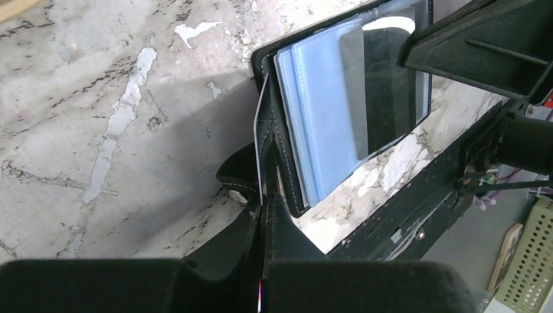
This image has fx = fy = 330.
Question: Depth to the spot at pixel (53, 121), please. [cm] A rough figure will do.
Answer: 11 cm

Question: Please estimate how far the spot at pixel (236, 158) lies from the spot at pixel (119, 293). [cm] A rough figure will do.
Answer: 13 cm

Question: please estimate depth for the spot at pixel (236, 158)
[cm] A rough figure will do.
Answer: 16 cm

